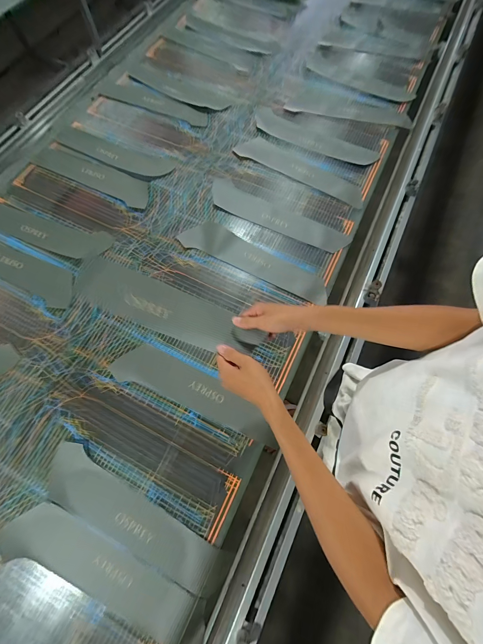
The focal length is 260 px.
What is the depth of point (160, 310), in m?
0.488
